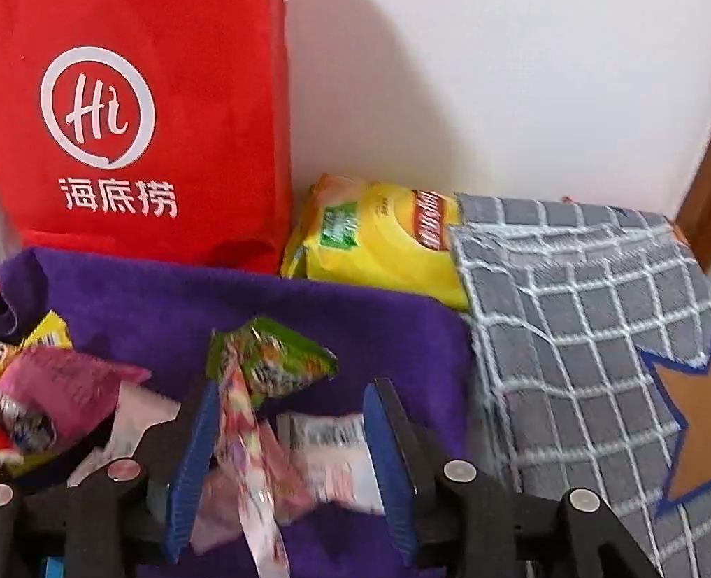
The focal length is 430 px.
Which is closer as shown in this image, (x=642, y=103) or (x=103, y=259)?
(x=103, y=259)

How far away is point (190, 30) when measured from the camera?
0.572ft

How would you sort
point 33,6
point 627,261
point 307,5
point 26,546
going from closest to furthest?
point 26,546, point 33,6, point 307,5, point 627,261

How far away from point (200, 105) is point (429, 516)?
0.220m

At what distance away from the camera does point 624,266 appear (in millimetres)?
312

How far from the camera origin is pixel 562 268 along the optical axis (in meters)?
0.314

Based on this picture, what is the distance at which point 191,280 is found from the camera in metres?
0.287

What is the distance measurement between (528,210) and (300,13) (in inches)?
9.45

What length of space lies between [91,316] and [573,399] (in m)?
0.350

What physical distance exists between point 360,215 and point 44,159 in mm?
237

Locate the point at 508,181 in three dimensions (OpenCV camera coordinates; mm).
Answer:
(152, -103, 395)

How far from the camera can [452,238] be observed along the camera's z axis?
0.299m

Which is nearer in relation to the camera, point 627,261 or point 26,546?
point 26,546

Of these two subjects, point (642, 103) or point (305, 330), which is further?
point (642, 103)

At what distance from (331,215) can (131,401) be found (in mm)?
194

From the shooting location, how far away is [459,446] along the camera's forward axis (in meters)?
0.220

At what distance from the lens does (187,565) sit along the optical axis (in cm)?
18.3

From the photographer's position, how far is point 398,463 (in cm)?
8.2

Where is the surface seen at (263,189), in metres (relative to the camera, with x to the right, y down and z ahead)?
(-0.054, -0.059, 0.249)

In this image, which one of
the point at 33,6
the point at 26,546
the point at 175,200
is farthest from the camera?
the point at 175,200

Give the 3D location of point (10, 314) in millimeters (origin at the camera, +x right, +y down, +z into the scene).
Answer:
(-254, 21, 244)

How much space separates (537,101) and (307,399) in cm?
31.5

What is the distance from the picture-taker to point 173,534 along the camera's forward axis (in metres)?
0.061
